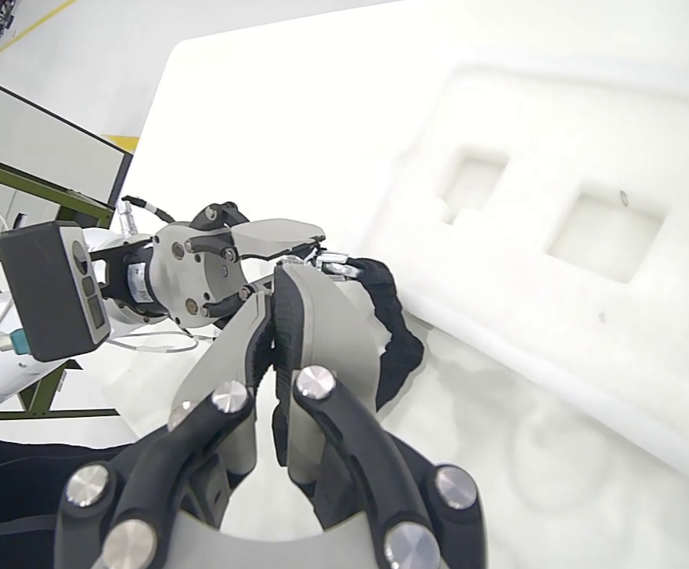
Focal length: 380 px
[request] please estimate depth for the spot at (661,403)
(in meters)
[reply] The z-distance from the camera to the spot at (661,403) is 0.21m.
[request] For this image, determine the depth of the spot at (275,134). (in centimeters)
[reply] The depth of the spot at (275,134) is 45cm.
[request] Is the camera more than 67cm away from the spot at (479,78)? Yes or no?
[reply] No
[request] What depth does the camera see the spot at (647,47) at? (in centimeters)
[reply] In camera coordinates, the spot at (647,47) has a depth of 28cm.
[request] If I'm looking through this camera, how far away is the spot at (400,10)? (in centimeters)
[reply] The camera sees the spot at (400,10) at a depth of 40cm.
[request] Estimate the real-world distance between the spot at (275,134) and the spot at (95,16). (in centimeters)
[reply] The Euclidean distance from the spot at (275,134) to the spot at (95,16) measures 369cm.
